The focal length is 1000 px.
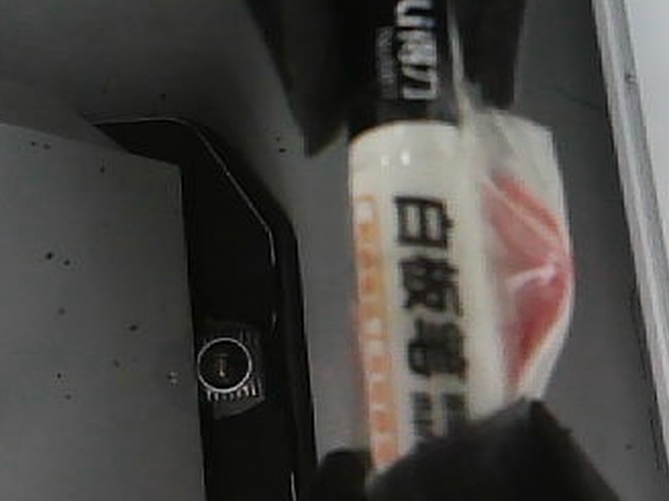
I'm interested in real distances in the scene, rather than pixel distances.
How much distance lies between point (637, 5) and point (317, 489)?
39.3 cm

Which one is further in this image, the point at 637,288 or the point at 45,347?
the point at 45,347

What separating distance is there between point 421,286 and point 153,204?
0.787m

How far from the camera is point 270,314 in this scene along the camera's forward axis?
1.026m

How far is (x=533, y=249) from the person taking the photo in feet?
0.418

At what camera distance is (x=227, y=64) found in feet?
3.927

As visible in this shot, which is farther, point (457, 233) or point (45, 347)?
point (45, 347)

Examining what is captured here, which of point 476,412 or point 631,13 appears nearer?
point 476,412

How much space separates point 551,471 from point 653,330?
352 mm

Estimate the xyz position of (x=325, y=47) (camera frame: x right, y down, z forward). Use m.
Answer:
(-0.001, -0.025, 0.125)

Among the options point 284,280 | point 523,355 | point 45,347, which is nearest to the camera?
point 523,355

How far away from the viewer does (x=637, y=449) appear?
3.555ft

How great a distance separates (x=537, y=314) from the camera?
12.6 cm

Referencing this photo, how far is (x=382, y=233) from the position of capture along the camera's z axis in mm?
115

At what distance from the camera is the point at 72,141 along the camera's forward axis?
0.763 meters

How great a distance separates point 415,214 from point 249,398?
0.856 m

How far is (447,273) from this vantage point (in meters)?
0.113

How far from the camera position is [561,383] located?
1102 millimetres

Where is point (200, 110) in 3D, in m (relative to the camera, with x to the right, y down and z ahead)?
(-0.153, -0.162, 1.186)

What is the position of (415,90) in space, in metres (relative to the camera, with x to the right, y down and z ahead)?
(0.010, -0.019, 0.119)

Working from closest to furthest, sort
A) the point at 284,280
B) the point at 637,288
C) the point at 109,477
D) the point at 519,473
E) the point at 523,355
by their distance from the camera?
the point at 519,473 → the point at 523,355 → the point at 637,288 → the point at 109,477 → the point at 284,280

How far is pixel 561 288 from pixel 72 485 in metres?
0.620

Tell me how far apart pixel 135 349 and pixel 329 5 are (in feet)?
2.331
